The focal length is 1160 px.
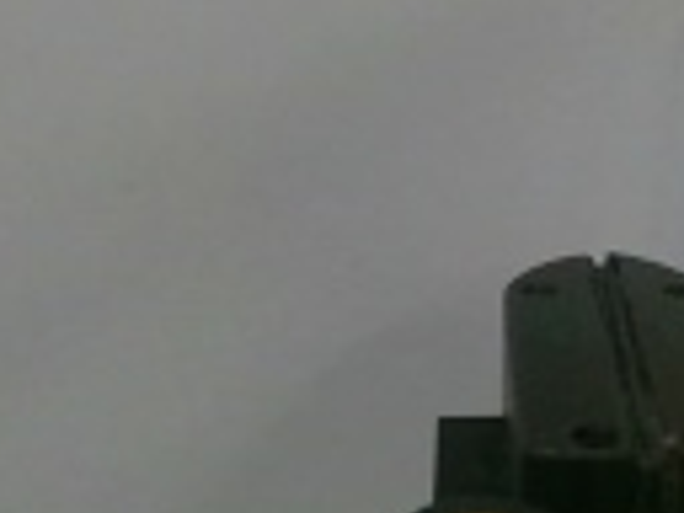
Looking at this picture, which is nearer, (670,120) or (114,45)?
(670,120)

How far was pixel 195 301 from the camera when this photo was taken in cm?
12.9

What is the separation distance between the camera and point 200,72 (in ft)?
0.478

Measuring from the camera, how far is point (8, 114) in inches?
5.84

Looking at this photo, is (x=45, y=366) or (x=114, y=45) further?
(x=114, y=45)

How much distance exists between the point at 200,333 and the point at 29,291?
0.070 ft

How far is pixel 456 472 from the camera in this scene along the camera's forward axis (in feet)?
0.282

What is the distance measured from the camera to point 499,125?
133 millimetres

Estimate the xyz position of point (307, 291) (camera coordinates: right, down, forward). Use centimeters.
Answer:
(-0.3, 0.4, 12.7)

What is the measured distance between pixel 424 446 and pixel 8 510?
43 mm

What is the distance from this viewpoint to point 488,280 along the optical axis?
12.3 cm

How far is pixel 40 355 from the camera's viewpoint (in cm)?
12.9

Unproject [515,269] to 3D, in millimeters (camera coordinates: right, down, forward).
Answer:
(19, 1, 123)

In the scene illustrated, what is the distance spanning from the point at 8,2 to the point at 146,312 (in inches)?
2.10

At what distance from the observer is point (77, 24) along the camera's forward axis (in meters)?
0.154

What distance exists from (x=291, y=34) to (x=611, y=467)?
86 millimetres

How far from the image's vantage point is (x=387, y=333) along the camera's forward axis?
0.122 metres

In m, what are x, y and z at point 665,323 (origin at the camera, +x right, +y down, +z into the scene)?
(0.025, 0.005, 0.088)

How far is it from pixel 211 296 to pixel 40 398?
0.021 metres
